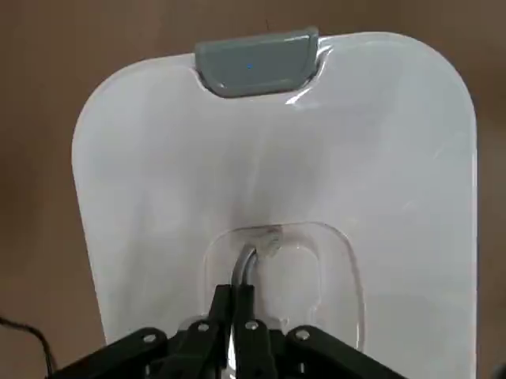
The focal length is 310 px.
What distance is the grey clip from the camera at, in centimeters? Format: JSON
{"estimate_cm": 15.6}
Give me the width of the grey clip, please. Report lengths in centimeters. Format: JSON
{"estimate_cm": 2.8}
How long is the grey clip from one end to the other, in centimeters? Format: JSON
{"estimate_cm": 6.0}
